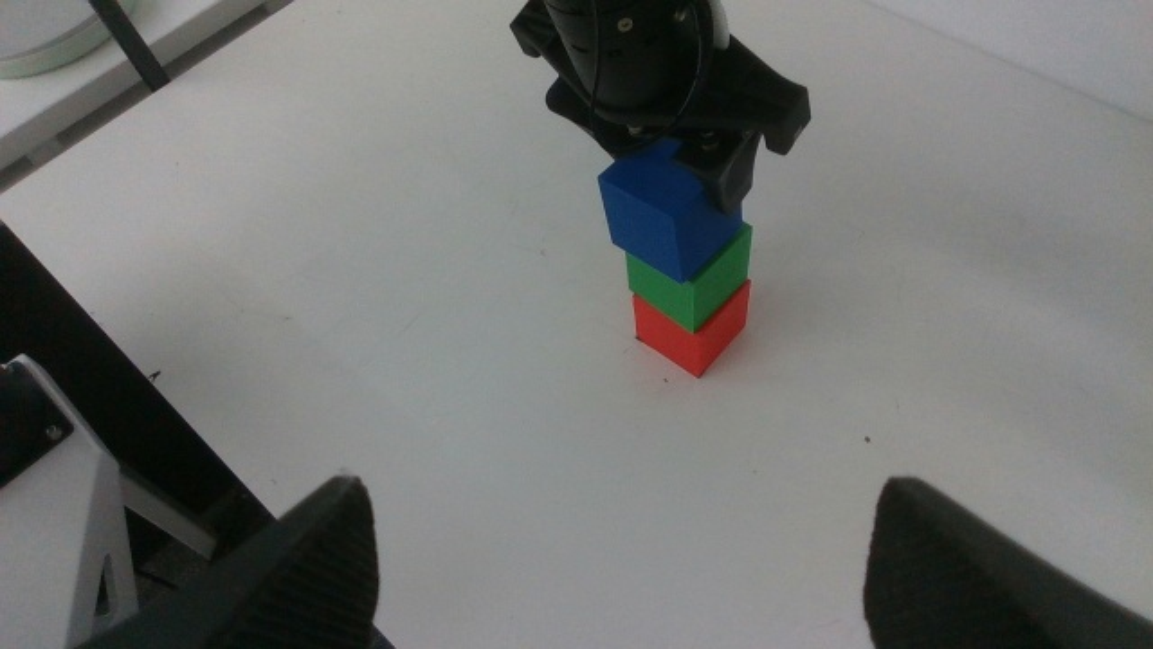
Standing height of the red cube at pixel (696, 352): 4.9 cm
